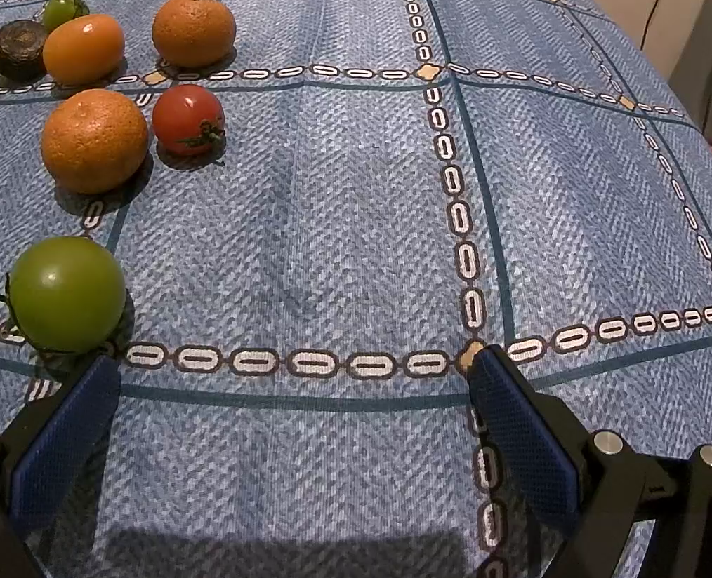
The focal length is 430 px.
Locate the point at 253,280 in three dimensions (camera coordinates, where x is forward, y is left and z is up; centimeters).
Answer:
(12.5, 3.0, 0.2)

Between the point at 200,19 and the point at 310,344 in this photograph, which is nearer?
the point at 310,344

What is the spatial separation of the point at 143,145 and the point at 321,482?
0.12m

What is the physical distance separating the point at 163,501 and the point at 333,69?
17.7 cm

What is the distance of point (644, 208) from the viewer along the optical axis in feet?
0.50

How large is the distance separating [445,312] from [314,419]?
48 mm

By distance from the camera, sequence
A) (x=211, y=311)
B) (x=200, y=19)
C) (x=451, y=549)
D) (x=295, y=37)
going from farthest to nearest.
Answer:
(x=295, y=37) > (x=200, y=19) > (x=211, y=311) > (x=451, y=549)

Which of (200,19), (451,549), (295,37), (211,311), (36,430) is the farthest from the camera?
(295,37)

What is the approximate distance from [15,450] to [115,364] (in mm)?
43

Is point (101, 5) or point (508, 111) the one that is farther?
point (101, 5)

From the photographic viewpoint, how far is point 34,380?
99 mm

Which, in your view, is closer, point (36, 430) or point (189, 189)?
point (36, 430)

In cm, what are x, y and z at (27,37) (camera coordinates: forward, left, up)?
(14.6, 16.8, 12.7)

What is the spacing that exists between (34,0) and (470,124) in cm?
32.2

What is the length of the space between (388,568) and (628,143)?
0.664 feet

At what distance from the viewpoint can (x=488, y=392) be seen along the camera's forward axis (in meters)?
0.10

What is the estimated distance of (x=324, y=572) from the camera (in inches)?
3.49

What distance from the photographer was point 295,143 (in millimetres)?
151

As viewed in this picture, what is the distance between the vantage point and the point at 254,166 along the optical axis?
14.6 centimetres

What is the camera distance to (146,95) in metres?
0.16

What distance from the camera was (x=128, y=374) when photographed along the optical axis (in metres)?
0.11

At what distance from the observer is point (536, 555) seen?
9.5 cm

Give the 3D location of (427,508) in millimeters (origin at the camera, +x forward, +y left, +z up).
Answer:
(100, -20, -56)
